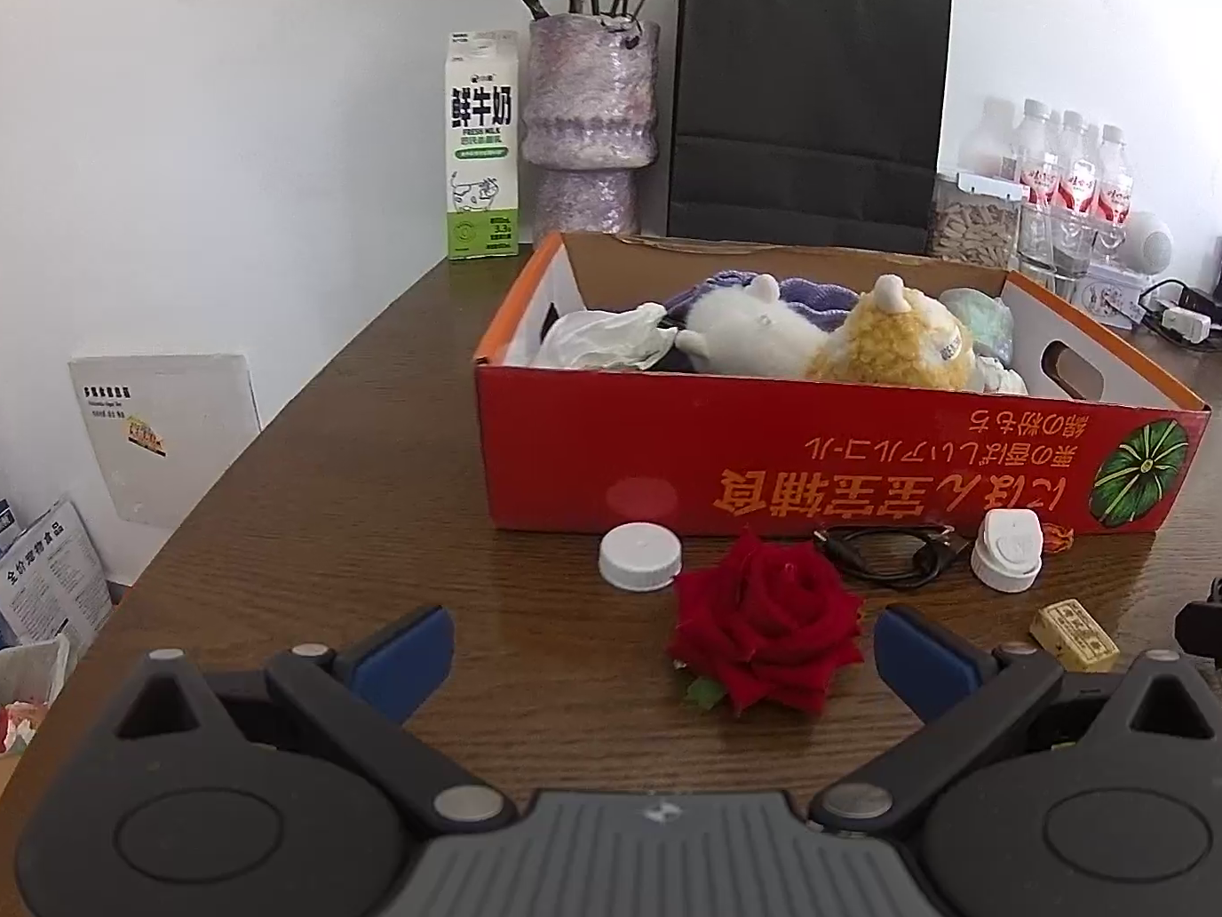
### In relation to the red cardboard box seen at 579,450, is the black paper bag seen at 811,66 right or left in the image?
right

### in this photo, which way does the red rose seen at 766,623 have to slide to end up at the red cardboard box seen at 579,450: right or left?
left

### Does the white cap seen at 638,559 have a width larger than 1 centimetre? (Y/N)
Y

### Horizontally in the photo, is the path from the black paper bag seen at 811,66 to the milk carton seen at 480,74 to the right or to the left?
left

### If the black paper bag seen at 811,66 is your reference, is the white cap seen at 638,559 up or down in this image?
down

